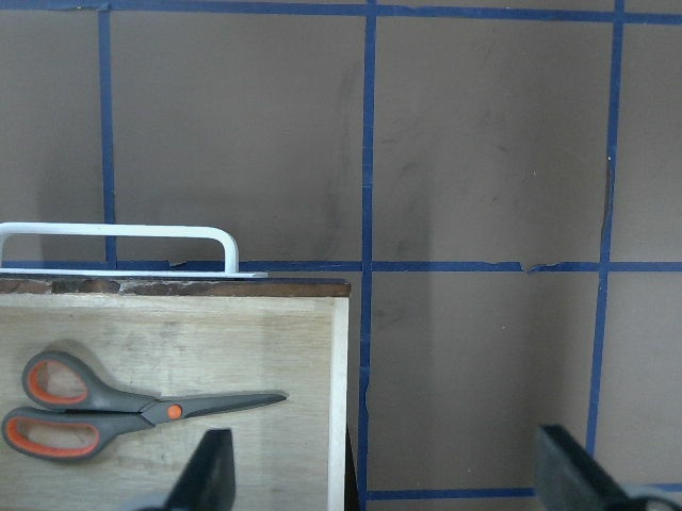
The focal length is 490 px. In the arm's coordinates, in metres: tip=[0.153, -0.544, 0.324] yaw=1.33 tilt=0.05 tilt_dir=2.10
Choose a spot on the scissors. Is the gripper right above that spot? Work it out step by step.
Scissors: pixel (88, 414)
Going straight down, the gripper lands at: (344, 295)
Gap right in the image ≈ -0.191 m
Gap up in the image ≈ -0.065 m
Image right, in the arm's axes = (cos(yaw), sin(yaw)) = (cos(1.33), sin(1.33)) = (0.238, 0.971)
Image up, in the arm's axes = (-sin(yaw), cos(yaw)) = (-0.971, 0.238)
Move = gap right * image right + gap up * image up = -0.191 * (0.238, 0.971) + (-0.065) * (-0.971, 0.238) = (0.018, -0.201) m
New position = tip + move = (0.153, -0.544) + (0.018, -0.201) = (0.171, -0.745) m
Length of the move = sqrt(0.018^2 + (-0.201)^2) = 0.202 m
Lined up (within 0.02 m)? 0.202 >= 0.02, so no
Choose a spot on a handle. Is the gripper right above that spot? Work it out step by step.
Handle: pixel (46, 435)
Going straight down, the gripper lands at: (344, 295)
Gap right in the image ≈ -0.224 m
Gap up in the image ≈ -0.082 m
Image right, in the arm's axes = (cos(yaw), sin(yaw)) = (cos(1.33), sin(1.33)) = (0.238, 0.971)
Image up, in the arm's axes = (-sin(yaw), cos(yaw)) = (-0.971, 0.238)
Move = gap right * image right + gap up * image up = -0.224 * (0.238, 0.971) + (-0.082) * (-0.971, 0.238) = (0.026, -0.237) m
New position = tip + move = (0.153, -0.544) + (0.026, -0.237) = (0.179, -0.781) m
Length of the move = sqrt(0.026^2 + (-0.237)^2) = 0.238 m
Lined up (within 0.02 m)? 0.238 >= 0.02, so no
